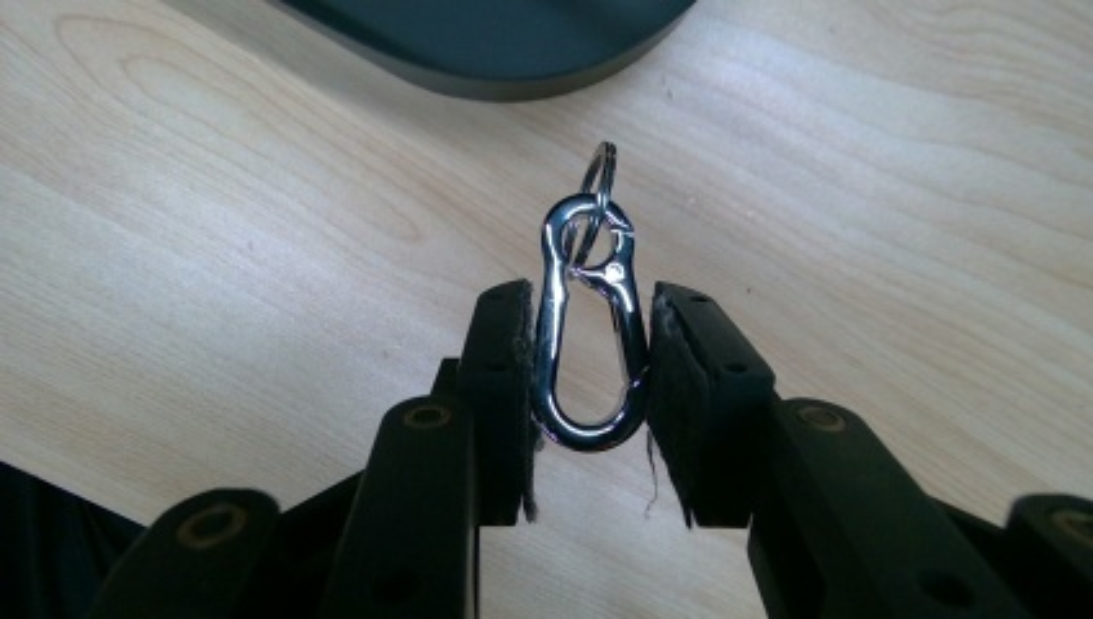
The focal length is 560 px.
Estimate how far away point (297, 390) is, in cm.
18.9
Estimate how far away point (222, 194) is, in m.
0.179
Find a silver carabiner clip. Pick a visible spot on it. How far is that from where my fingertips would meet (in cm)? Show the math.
Where the fingertips would meet: at (589, 341), depth ≈ 11.2 cm
Silver carabiner clip: at (609, 277), depth ≈ 9.5 cm
Forward = object depth - fingertip depth = 9.5 - 11.2 = -1.7 cm
Right of the fingertips ≈ 0.2 cm
Down from the fingertips ≈ -1.2 cm
Distance = √(forward² + right² + down²) = √((-1.7)² + 0.2² + (-1.2)²) = 2.1 cm
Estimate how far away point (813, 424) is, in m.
0.071
